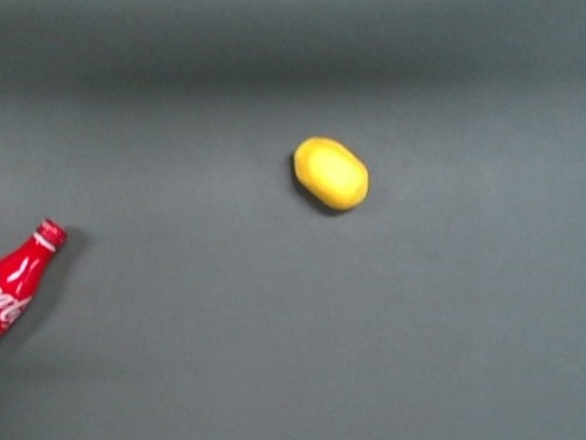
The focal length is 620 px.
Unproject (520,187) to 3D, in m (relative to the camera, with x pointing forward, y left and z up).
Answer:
(0.696, -0.239, 0.033)

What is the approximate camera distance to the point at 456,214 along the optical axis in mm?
683

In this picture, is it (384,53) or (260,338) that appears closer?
(260,338)

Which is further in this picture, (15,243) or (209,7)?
(209,7)

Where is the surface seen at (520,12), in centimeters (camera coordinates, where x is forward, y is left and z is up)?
(71.6, -23.9, 21.9)

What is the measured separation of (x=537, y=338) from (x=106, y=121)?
0.51m

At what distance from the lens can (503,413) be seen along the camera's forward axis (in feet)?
2.19

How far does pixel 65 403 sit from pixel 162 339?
0.12m

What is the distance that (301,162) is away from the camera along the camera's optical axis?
637mm

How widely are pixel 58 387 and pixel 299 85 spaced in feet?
1.33

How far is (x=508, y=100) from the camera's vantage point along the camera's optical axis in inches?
27.71

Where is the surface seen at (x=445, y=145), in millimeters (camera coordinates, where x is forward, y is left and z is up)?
(690, -159, 77)

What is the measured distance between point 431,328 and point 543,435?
166 mm

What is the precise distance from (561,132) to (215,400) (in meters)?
0.46

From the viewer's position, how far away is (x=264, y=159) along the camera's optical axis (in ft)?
2.17

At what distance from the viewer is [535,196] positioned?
697 millimetres

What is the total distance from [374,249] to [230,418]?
0.765 feet

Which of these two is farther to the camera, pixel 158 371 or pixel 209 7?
pixel 209 7

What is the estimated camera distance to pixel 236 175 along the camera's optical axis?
2.152 feet

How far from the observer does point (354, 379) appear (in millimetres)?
650

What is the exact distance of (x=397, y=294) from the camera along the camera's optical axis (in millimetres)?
665
